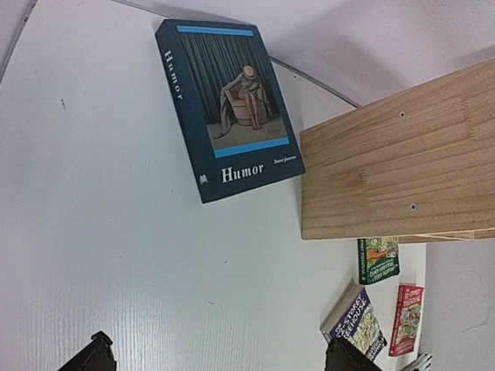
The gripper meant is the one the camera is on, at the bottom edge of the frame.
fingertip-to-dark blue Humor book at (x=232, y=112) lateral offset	Right by 12 mm.
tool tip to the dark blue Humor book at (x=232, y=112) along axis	357 mm.
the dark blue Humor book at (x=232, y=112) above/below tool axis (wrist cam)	Up by 32 mm.
